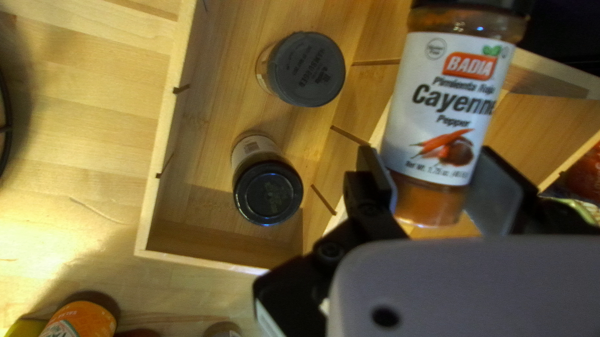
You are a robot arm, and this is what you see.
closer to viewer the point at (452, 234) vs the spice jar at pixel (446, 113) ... the spice jar at pixel (446, 113)
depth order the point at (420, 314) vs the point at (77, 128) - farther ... the point at (77, 128)
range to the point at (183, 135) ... 28.9 centimetres
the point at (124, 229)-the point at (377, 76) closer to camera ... the point at (377, 76)
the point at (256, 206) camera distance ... 20.5 centimetres
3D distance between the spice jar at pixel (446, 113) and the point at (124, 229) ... 29.6 centimetres
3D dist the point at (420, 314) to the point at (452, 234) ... 30.3 centimetres
